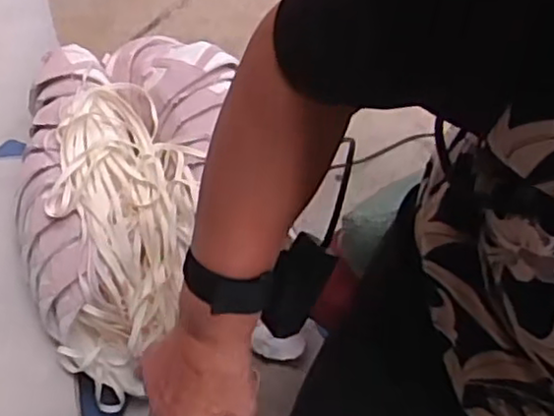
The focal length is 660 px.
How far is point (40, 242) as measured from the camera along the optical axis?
2.409 ft

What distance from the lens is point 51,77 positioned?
0.808 metres

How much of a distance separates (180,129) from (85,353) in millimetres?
285

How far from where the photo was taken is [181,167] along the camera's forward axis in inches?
30.19

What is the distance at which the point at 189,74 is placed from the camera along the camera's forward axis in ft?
2.602

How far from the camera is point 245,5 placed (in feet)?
3.209

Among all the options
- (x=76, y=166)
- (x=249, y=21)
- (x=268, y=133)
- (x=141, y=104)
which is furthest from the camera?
(x=249, y=21)

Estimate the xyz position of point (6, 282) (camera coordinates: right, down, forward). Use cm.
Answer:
(-34.0, 9.4, 81.1)

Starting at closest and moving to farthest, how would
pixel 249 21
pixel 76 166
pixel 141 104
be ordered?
pixel 76 166
pixel 141 104
pixel 249 21

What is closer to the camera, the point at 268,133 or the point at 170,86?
the point at 268,133

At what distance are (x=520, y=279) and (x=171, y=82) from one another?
581 millimetres

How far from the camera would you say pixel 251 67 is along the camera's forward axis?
0.369 meters

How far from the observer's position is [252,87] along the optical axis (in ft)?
1.228

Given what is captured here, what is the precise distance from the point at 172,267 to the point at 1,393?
0.832 ft

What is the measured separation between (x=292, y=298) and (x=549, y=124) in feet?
0.765

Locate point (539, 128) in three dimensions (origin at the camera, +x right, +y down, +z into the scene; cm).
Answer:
(9.4, -2.9, 24.9)

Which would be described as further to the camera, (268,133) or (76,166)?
(76,166)

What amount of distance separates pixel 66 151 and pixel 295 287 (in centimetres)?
42.6

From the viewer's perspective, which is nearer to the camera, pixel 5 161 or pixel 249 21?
pixel 5 161

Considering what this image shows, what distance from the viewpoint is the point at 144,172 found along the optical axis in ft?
2.531

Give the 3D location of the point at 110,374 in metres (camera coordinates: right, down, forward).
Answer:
(-0.195, 0.195, 0.771)

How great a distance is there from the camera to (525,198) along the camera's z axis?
280mm

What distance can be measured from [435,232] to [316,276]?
8.1cm
